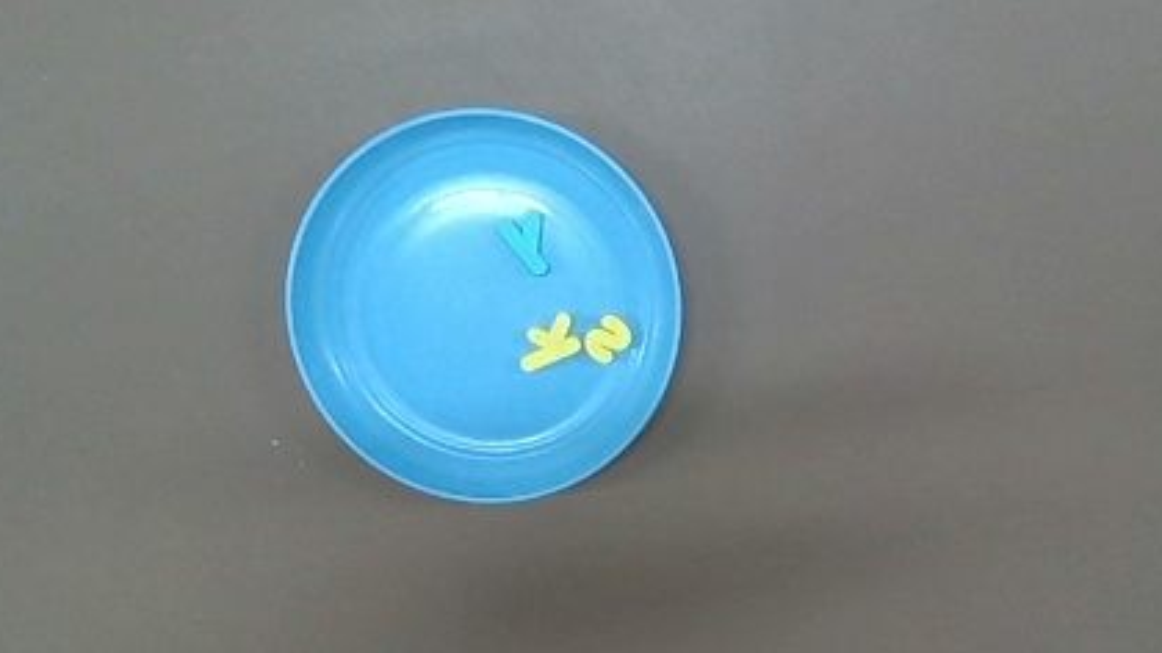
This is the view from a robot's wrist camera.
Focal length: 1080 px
Would the blue plate near <482, 269> make it through a 8.8 centimetres-wide passage?
(1) Yes (2) No
2
